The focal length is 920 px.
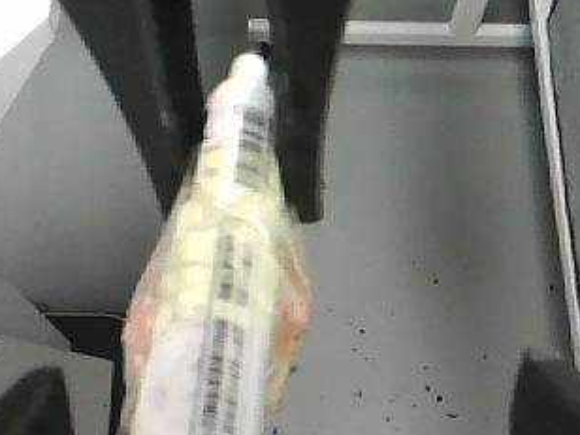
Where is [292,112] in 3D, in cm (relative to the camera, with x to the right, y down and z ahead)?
(0.0, -1.6, 14.1)

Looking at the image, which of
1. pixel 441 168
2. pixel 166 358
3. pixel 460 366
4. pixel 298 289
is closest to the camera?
pixel 166 358

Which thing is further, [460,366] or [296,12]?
[460,366]

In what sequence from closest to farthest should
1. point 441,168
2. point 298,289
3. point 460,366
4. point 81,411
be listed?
point 298,289 → point 81,411 → point 460,366 → point 441,168

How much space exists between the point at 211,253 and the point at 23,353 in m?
0.68

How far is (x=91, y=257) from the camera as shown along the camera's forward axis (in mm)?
1171

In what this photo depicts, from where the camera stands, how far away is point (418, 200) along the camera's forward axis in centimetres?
119.6

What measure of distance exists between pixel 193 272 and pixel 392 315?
1.04 meters

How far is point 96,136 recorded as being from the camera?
4.054 feet

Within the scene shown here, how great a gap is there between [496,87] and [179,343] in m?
1.20

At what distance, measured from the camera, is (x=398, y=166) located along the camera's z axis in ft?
3.98

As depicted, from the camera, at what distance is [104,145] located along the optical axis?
1.23 m

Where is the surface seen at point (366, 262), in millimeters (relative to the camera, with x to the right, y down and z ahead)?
(97, 57, 1168)

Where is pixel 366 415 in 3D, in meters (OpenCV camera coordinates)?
(0.090, 0.233, 1.099)

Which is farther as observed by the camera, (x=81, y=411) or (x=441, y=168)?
(x=441, y=168)

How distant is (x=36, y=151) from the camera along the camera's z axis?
1226 millimetres

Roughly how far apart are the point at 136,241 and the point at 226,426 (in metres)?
1.10

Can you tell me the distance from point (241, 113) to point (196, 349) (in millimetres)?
53

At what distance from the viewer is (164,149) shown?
144 mm

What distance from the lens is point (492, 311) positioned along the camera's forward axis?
3.745ft

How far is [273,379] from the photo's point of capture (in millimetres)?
113

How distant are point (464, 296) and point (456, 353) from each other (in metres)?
0.07

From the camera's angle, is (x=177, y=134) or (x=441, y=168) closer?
(x=177, y=134)
